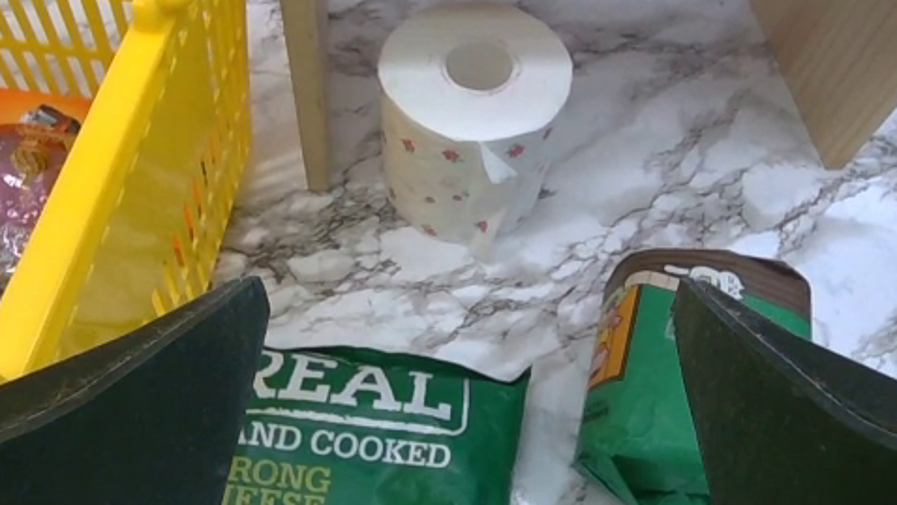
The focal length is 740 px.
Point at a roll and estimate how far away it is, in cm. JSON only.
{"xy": [475, 74], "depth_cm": 43.0}
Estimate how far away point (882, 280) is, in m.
0.51
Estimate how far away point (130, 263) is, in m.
0.28
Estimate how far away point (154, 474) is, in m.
0.10
